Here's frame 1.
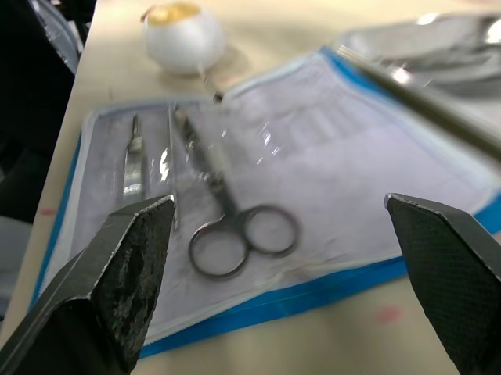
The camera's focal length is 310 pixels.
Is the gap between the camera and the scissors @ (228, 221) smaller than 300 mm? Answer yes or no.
yes
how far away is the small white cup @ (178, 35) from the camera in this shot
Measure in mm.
239
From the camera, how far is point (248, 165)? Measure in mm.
163
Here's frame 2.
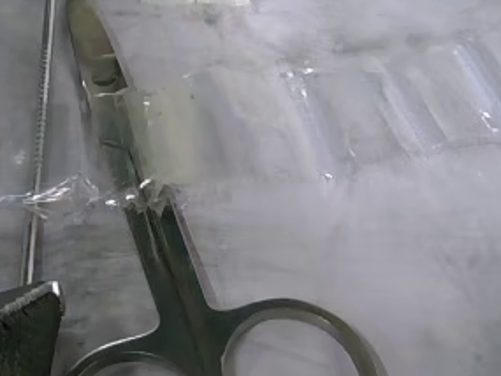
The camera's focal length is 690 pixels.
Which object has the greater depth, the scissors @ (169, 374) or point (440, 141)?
point (440, 141)
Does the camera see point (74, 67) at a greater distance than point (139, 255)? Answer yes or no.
yes
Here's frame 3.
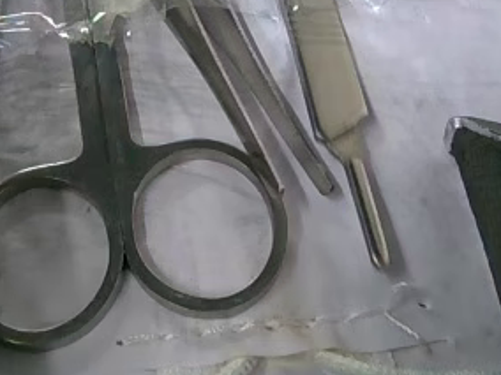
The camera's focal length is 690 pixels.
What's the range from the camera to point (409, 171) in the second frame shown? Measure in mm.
127
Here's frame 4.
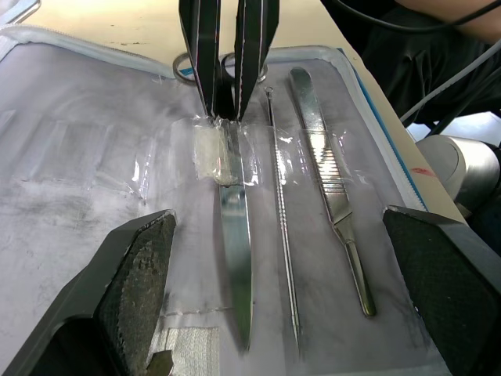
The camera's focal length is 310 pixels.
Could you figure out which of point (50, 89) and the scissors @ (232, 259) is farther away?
point (50, 89)
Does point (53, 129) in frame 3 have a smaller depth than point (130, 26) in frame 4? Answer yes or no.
yes
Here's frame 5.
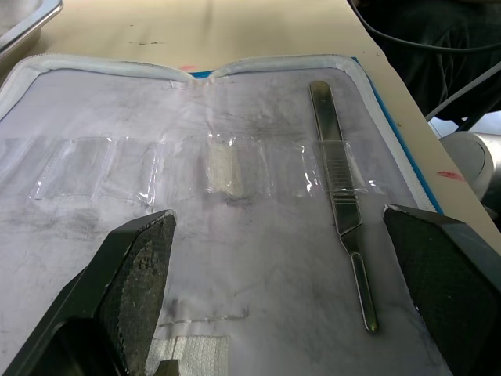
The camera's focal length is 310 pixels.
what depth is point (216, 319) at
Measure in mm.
89
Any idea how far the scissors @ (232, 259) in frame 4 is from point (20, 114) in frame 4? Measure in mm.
119
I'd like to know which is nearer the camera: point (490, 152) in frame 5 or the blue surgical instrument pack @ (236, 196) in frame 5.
blue surgical instrument pack @ (236, 196) in frame 5
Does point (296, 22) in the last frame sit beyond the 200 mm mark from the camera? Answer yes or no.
yes
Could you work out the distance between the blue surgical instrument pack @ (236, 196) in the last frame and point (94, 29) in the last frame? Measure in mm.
201
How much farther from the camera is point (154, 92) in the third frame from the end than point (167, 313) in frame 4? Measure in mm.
25
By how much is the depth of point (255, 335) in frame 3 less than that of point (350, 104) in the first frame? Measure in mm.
116
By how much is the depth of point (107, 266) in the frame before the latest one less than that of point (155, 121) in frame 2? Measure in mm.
72
